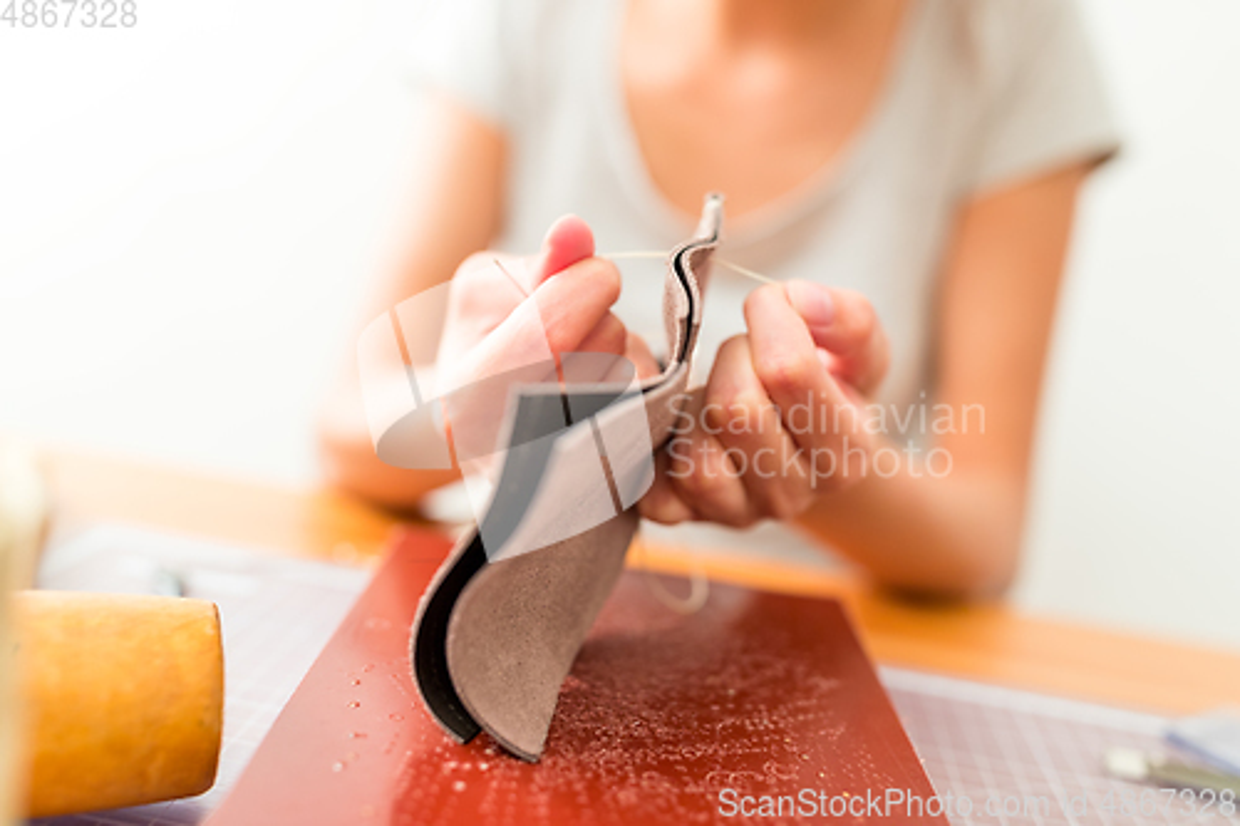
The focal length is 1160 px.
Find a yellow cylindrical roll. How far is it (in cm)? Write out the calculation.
Position in the image: (117, 698)
Endpoints: (107, 807), (127, 596)
Size in the image = √((127 − 107)² + (807 − 596)²) = 212 px
Physical size ≈ 6.5 cm
Depth = focal length × physical size / size in the image = 1160 × 6.5 / 212 = 35.6 cm
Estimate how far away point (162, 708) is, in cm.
35.8
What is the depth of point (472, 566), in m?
0.36
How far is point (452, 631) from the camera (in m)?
0.36
